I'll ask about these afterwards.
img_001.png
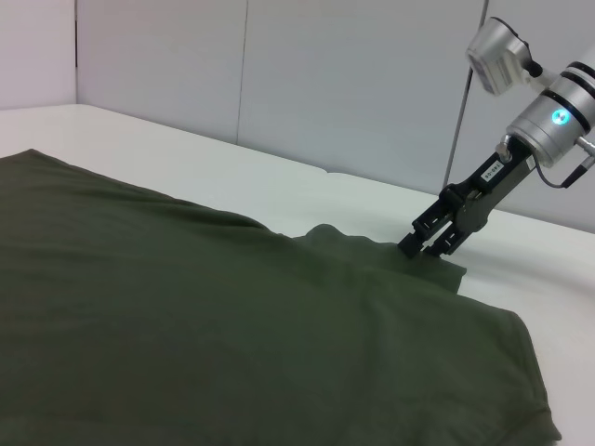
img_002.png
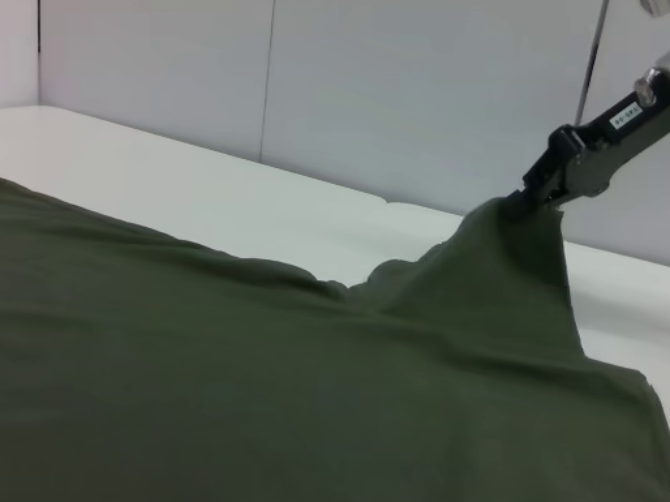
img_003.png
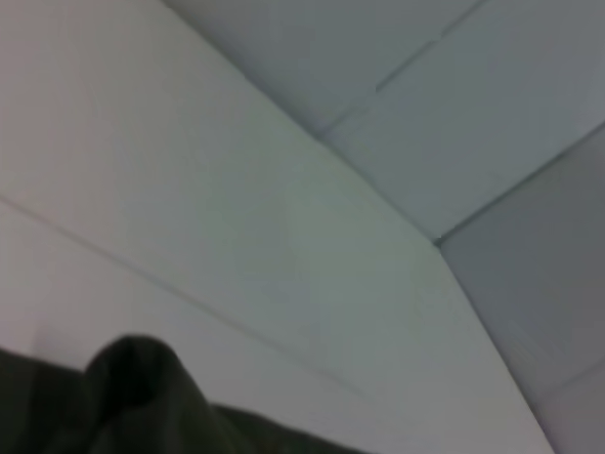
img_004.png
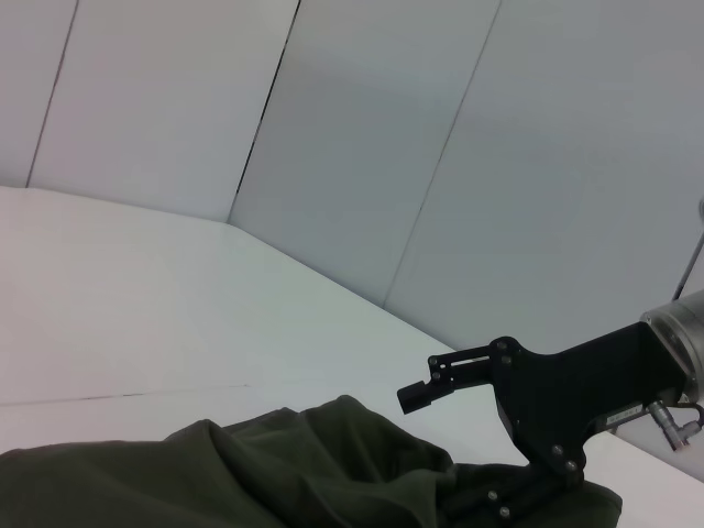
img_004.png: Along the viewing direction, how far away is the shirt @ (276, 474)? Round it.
Approx. 36cm
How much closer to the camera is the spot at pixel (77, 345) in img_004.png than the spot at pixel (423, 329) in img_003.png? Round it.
26cm
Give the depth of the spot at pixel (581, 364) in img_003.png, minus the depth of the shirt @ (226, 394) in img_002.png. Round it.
49cm
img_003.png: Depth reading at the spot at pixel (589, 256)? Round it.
Approx. 102cm
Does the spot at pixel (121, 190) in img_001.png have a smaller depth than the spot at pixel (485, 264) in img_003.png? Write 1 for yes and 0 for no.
1
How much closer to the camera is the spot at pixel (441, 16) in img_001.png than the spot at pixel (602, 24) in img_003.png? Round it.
17cm
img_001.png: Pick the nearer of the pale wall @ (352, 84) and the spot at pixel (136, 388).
The spot at pixel (136, 388)
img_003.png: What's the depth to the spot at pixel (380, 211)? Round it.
Approx. 104cm
